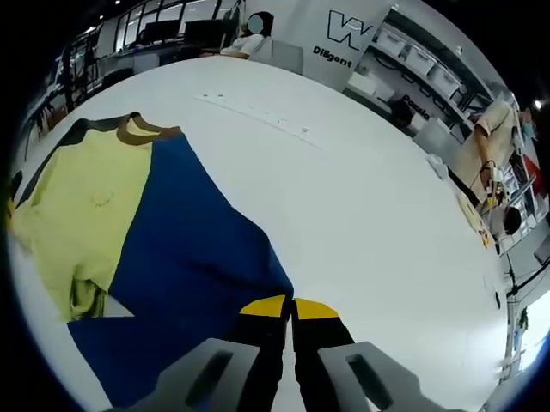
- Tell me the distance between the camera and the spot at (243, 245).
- approx. 14.3 centimetres
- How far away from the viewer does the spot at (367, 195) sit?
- approx. 25.2 centimetres
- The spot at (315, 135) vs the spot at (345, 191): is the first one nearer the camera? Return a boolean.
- false
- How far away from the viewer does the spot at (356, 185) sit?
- approx. 25.6 centimetres
